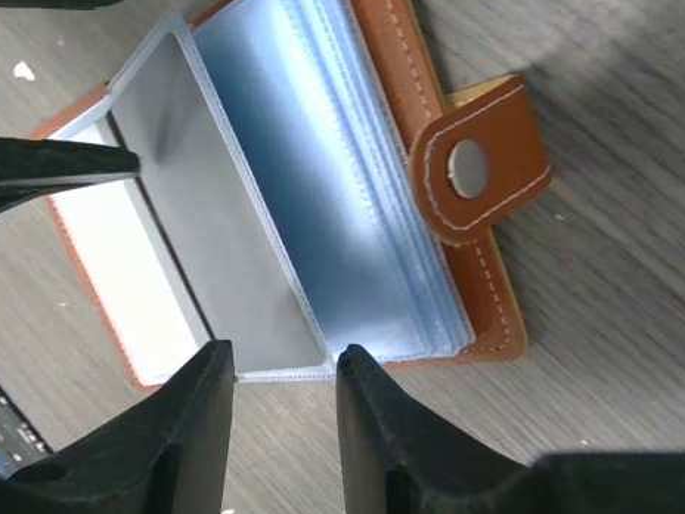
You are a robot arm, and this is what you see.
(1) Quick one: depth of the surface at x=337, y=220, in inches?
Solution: It's about 6.0 inches away.
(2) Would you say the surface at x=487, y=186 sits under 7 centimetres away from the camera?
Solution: No
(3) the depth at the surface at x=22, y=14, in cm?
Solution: The camera is 20.8 centimetres from the surface at x=22, y=14.
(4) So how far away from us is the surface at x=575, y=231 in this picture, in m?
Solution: 0.137 metres from the camera.
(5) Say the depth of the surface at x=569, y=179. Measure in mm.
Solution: 134 millimetres, roughly.
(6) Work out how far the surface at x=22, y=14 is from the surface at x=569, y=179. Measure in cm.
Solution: Best guess: 18.2 centimetres.
